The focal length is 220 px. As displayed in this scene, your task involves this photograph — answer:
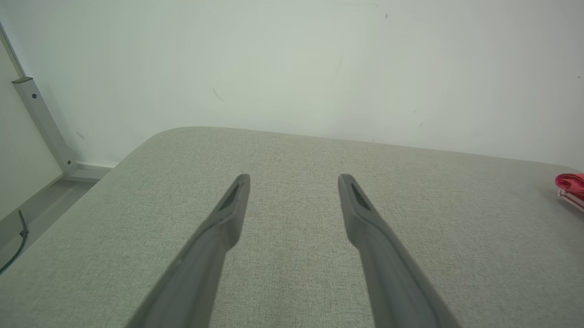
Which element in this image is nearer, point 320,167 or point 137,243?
point 137,243

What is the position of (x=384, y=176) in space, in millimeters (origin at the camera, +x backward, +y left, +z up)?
(-350, -149, -30)

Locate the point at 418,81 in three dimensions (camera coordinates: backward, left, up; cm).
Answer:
(-55.4, -32.2, 19.2)

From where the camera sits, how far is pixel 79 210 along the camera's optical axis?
0.894 feet

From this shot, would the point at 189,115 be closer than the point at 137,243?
No

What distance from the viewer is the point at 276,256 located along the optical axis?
8.94 inches

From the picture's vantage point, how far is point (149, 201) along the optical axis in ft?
0.921

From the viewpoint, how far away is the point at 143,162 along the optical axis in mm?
356

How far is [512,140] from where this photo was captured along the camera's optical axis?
24.66 inches

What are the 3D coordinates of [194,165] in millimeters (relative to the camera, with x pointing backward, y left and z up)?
(-345, 149, -12)

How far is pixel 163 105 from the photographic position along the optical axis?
2.005 ft

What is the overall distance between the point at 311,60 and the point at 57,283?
562 mm

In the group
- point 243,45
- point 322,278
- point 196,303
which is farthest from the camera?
point 243,45

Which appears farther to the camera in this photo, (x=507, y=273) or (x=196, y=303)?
(x=507, y=273)

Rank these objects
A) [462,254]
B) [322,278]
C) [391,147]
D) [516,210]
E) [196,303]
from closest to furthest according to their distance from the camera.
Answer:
[196,303], [322,278], [462,254], [516,210], [391,147]

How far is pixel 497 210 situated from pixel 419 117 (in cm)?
35.4

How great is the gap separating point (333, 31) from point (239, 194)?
1.716 feet

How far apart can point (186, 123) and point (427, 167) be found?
0.607 m

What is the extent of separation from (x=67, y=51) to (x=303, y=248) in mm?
765

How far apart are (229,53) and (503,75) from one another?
0.687 metres

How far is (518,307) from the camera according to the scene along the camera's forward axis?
0.666 feet

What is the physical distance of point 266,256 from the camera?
22.7 centimetres

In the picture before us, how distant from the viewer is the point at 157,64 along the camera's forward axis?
0.556 m
